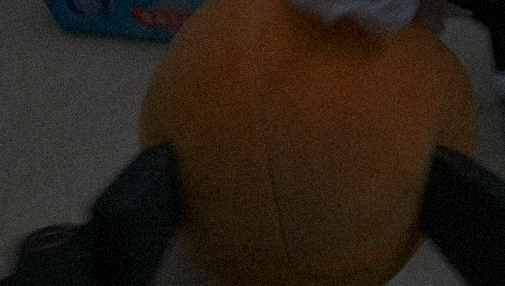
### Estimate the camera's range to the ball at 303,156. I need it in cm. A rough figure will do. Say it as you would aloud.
seven centimetres

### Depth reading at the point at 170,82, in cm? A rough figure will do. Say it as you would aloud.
eight centimetres

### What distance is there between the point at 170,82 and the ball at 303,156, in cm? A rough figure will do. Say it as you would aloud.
four centimetres

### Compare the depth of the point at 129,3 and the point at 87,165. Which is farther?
the point at 129,3

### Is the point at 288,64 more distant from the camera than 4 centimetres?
yes

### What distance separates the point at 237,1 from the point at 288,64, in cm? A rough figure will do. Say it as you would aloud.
two centimetres

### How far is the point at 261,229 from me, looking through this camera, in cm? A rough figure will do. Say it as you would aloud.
eight centimetres

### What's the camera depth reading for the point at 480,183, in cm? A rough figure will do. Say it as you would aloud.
seven centimetres

